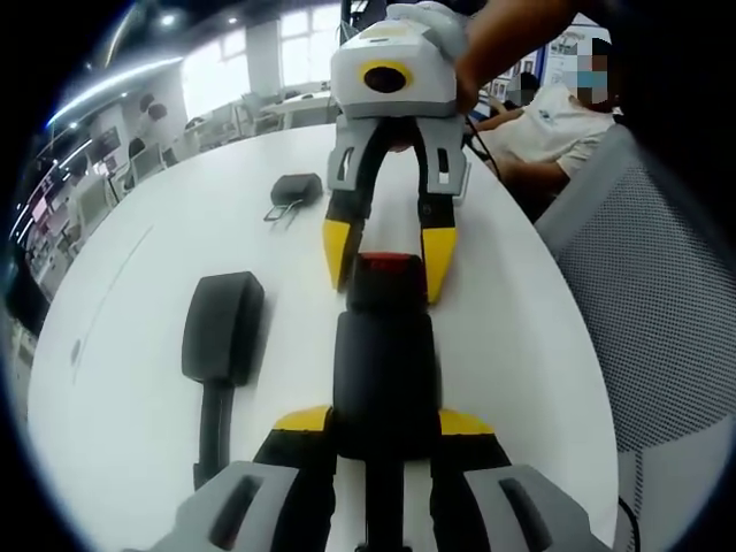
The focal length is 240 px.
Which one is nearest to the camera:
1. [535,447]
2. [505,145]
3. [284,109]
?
[535,447]

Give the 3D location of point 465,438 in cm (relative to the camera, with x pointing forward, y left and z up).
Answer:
(7.6, -3.3, -5.5)

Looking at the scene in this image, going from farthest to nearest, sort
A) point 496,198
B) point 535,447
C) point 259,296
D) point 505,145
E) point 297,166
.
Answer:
point 505,145
point 297,166
point 496,198
point 259,296
point 535,447

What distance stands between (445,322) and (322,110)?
223.5cm

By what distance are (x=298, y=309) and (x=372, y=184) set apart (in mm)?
111

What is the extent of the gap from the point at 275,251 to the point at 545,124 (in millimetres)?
897

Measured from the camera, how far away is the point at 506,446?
0.347 ft

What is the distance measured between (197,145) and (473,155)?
3894 millimetres

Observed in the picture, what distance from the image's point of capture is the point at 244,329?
13.3 centimetres

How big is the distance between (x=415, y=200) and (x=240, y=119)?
367.2cm

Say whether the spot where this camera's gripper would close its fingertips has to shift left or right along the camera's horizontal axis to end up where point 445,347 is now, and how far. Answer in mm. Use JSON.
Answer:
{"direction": "right", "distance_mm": 39}

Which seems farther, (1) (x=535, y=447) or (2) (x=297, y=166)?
(2) (x=297, y=166)

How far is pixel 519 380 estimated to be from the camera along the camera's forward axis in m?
0.131

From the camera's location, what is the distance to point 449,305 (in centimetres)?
16.9

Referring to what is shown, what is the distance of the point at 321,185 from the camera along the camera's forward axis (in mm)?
267

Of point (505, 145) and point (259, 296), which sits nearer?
point (259, 296)

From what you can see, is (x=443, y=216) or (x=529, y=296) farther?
(x=529, y=296)

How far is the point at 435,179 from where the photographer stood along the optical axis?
144 mm

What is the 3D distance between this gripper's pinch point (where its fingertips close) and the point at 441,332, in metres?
0.063

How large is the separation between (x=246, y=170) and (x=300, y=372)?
386 millimetres

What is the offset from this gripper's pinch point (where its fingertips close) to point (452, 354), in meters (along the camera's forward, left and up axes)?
(0.029, -0.043, 0.021)

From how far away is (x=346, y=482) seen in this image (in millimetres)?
98

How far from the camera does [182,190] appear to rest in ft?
1.103

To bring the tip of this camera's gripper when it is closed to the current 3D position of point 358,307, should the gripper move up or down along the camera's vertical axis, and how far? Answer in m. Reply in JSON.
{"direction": "up", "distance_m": 0.051}

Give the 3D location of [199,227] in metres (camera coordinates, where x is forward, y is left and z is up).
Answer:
(0.240, 0.230, 0.086)

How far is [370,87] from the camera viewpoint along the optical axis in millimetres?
111

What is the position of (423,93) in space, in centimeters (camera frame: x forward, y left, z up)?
(11.0, -2.8, 12.4)
